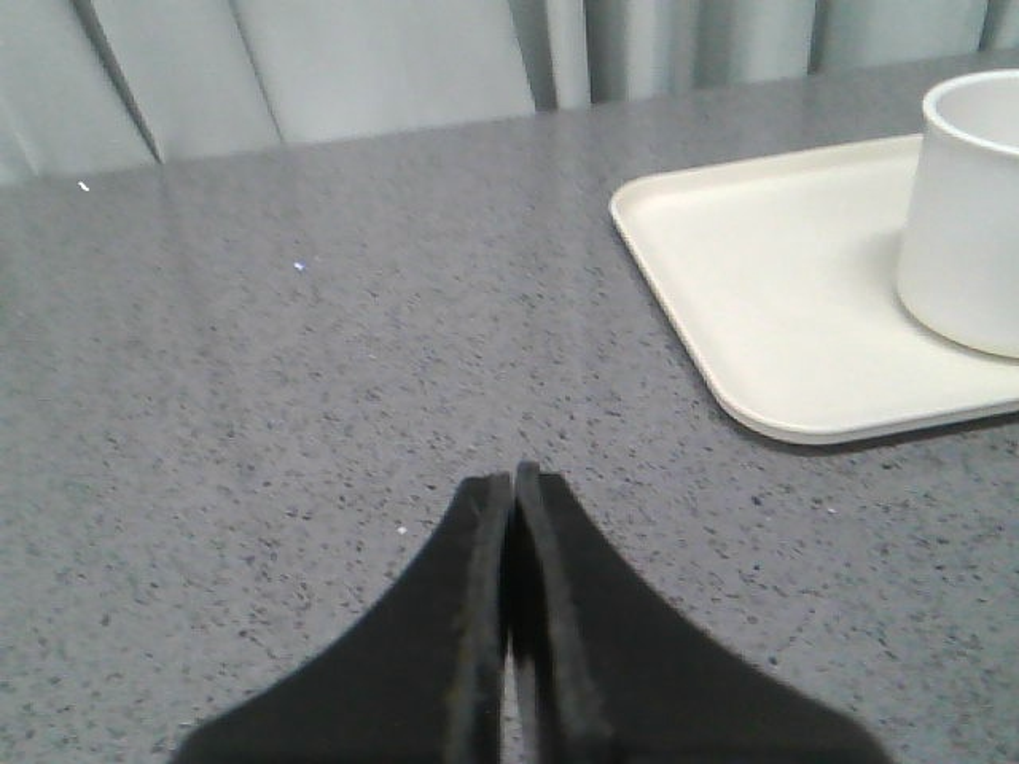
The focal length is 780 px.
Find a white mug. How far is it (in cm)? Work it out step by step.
Pixel: (960, 242)
Edges: (957, 78), (957, 341)
Span in pixels = 341 - 78 = 263 px
Real span ≈ 10.7 cm
Distance = focal length · real span / span in pixels = 780 · 10.7 / 263 = 31.7 cm
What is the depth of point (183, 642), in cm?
24.7
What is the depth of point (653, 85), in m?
0.599
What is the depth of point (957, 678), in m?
0.214
